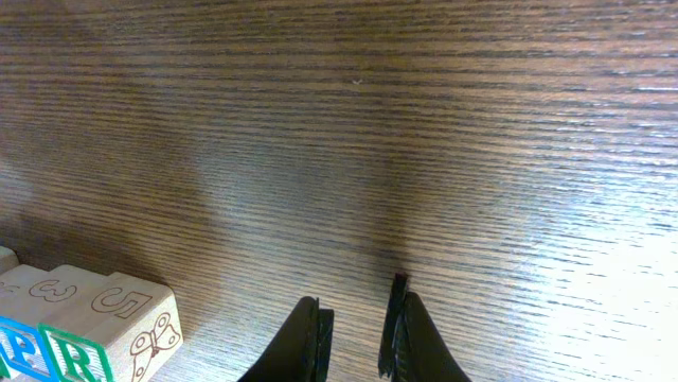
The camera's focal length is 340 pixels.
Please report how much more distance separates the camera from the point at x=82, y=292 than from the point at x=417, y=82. 5.4cm.
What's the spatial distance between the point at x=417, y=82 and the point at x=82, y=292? 14.5cm.
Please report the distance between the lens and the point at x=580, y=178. 7.5cm.
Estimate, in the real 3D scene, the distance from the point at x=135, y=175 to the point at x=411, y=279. 9.8cm.
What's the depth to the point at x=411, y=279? 9.8cm.
